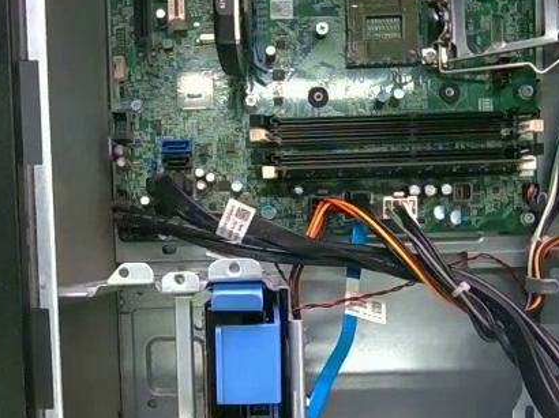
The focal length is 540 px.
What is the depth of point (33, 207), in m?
0.168
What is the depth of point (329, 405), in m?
0.338
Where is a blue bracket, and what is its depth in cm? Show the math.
Pixel: (247, 351)
Endpoints: (243, 282), (252, 403)
Size in the image = sqrt((252 - 243)^2 + (403 - 282)^2) = 121 px
Physical size: about 4.0 cm
Distance from the camera = focal length * physical size / size in the image = 540 * 4.0 / 121 = 17.9 cm
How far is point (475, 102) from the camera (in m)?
0.311
